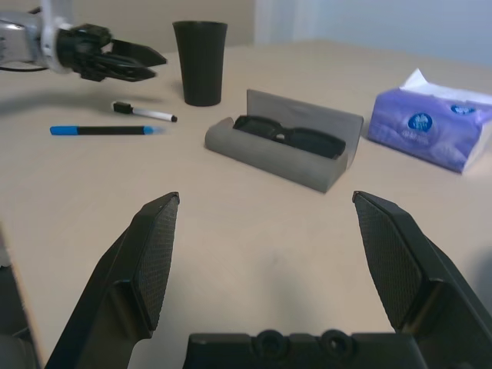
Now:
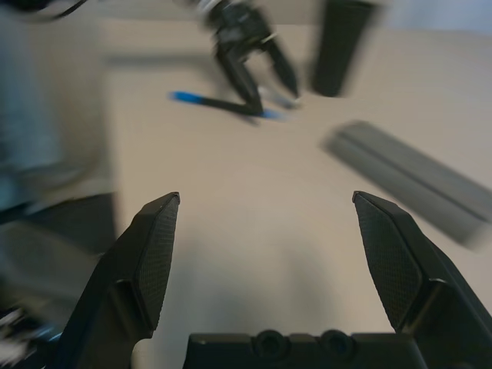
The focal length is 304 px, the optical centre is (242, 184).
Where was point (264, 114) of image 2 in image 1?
[143, 131]
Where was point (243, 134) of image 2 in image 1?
[125, 152]
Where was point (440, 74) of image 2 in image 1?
[293, 75]
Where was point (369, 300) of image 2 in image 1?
[249, 250]
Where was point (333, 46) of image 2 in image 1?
[191, 63]
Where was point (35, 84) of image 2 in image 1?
out of view
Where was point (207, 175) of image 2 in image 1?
[94, 192]
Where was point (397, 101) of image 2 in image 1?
hidden
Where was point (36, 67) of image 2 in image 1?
out of view
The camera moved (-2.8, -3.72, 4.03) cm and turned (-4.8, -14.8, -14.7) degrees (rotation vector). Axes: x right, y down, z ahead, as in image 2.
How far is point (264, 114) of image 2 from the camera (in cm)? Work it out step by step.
Same point in image 1: (143, 131)
Lens distortion: small
Without the rotation = (143, 131) rotated by (4.8, 14.8, 14.7) degrees = (242, 94)
Shift in x = 242 − 264 = -22 px
Pixels from centre = 242 − 242 = 0 px
Depth = (focal length × move right − pixels from centre × move ahead) / shift = (304 × (-2.8) − 0 × 4.03) / (-22) = (-851.2 − 0) / (-22) = -851.2 / (-22) = 38.7 cm
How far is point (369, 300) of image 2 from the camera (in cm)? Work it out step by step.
Same point in image 1: (249, 250)
Lens distortion: small
Without the rotation = (249, 250) rotated by (4.8, 14.8, 14.7) degrees = (314, 235)
Shift in y = 235 − 300 = -65 px
Pixels from centre = 235 − 184 = 51 px
Depth = (focal length × move down − pixels from centre × move ahead) / shift = (304 × (-3.72) − 51 × 4.03) / (-65) = (-1130.88 − 205.53) / (-65) = -1336.41 / (-65) = 20.6 cm
